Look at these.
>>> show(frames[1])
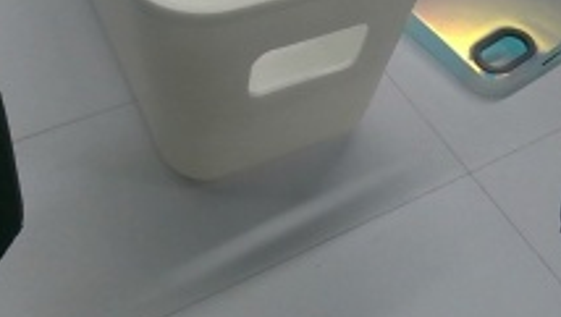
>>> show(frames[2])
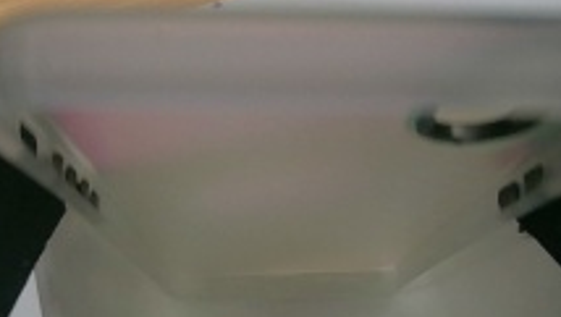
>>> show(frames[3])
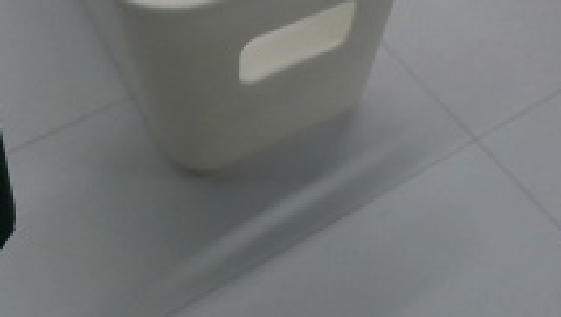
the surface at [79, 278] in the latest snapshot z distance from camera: 7.8 inches
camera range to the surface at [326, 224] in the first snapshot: 8.6 inches
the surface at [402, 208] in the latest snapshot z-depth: 8.5 inches
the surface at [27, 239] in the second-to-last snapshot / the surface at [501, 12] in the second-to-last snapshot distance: 7.8 inches
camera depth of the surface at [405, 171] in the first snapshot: 9.2 inches
